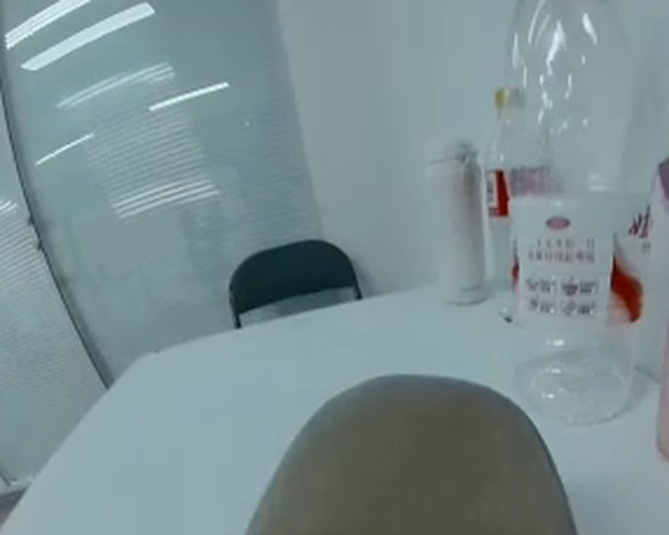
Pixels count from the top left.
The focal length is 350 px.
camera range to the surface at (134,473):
0.27 m
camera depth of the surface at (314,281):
1.28 m
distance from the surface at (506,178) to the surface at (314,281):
0.99 m
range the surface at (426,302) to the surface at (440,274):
0.05 m
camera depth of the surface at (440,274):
0.47 m
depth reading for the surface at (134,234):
1.37 m
